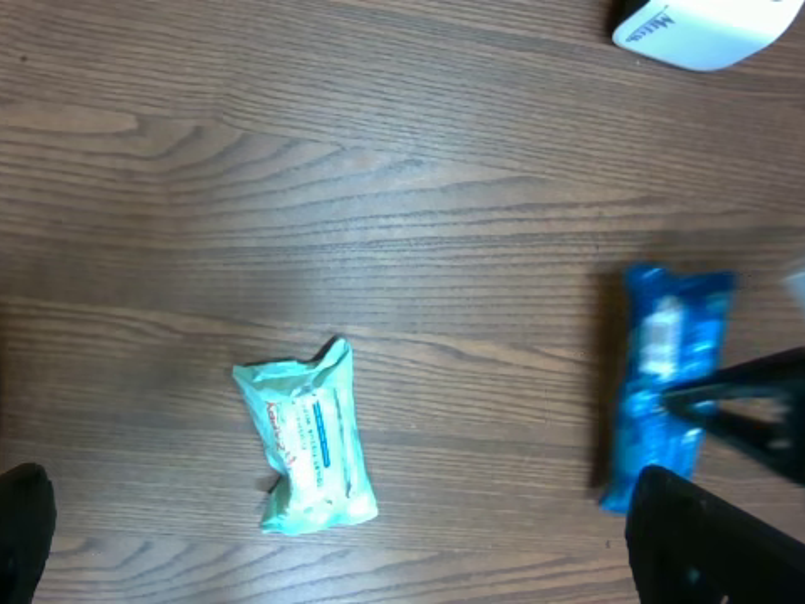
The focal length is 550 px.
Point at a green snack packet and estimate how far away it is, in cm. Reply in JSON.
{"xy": [299, 393], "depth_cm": 34.9}
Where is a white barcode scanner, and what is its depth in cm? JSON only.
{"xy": [701, 34], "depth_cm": 34.0}
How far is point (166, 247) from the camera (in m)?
0.354
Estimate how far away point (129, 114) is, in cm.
34.1
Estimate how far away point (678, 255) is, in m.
0.405
